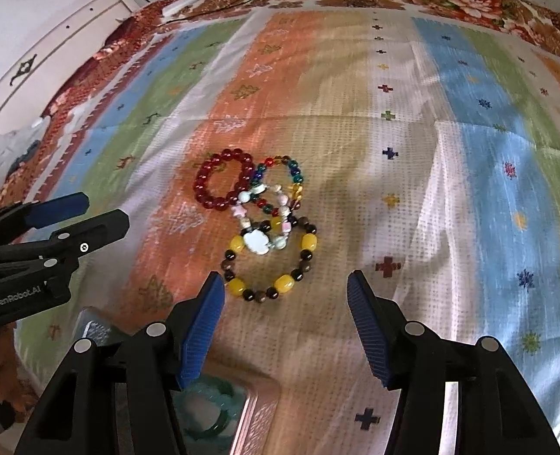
Need to know the nearer one: the surface at 345,420 or the metal tin seen at 254,416.
Answer:
The metal tin seen at 254,416.
How do the surface at 378,214 and the surface at 288,133 compare, which is closer to the camera?
Answer:
The surface at 378,214.
Is the gap between the camera and the surface at 230,70 smaller than 0.19 m? Write 1 for yes and 0 for no.
Answer:
0
For the surface at 232,358 and the surface at 374,205, which is farther from the camera?
Answer:
The surface at 374,205.
is the surface at 498,245 further away than 0.1 m from cam
Write 1 for yes and 0 for no.
Answer:
1
